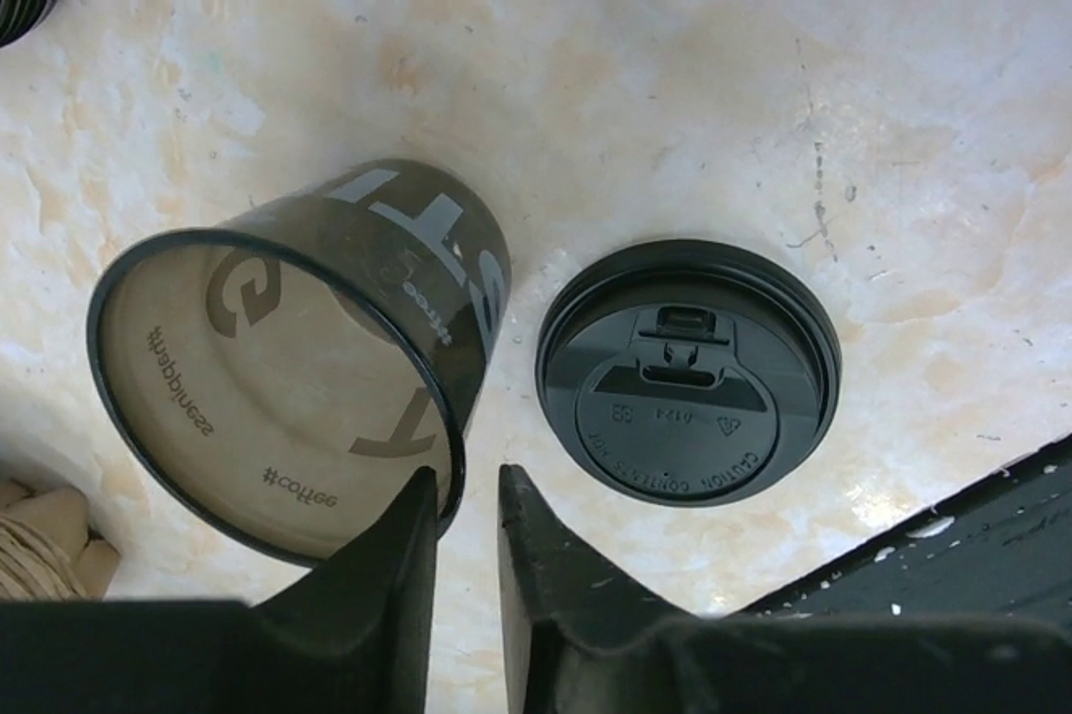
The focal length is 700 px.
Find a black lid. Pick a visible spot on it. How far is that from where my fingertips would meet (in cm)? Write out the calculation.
Where the fingertips would meet: at (468, 480), depth ≈ 14.9 cm
Black lid: at (687, 347), depth ≈ 19.3 cm
Ahead = object depth − fingertip depth = 19.3 − 14.9 = 4.4 cm
Right of the fingertips ≈ 6.0 cm
Down from the fingertips ≈ -3.1 cm
Total distance = √(ahead² + right² + down²) = √(4.4² + 6.0² + (-3.1)²) = 8.1 cm
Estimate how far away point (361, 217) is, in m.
0.143
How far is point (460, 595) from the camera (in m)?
0.318
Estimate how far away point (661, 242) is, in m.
0.196
